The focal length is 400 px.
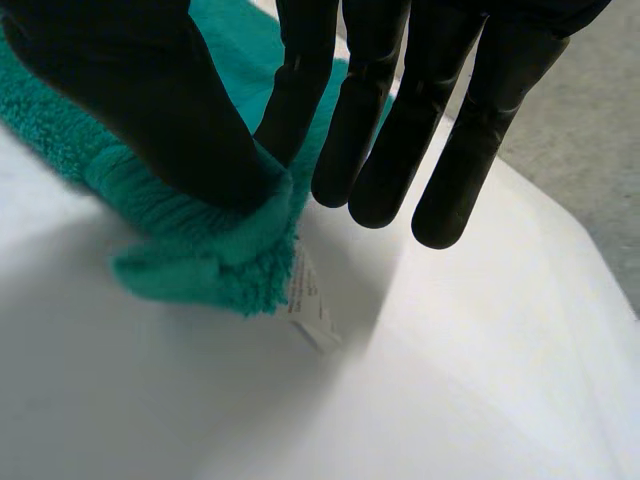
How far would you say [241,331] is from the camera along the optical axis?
113 millimetres

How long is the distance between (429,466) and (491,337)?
0.093 metres

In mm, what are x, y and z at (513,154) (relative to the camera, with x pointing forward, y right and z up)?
(613, 308, 129)

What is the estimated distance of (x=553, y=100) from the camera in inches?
22.27

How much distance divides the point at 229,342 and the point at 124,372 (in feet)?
0.090

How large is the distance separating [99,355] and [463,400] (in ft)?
0.410

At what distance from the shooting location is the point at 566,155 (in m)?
0.589

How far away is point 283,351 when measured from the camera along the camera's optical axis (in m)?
0.116

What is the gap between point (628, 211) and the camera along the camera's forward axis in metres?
0.591

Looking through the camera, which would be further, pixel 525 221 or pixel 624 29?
pixel 624 29

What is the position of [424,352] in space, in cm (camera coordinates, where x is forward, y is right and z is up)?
(15.5, 4.2, -4.6)

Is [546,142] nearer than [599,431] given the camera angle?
No

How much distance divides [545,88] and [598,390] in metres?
0.484

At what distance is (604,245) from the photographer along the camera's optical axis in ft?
2.040

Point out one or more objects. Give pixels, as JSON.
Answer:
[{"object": "white label", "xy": [312, 313]}]

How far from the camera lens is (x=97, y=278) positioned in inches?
3.96

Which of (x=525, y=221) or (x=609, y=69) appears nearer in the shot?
(x=525, y=221)

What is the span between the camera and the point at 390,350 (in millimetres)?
144
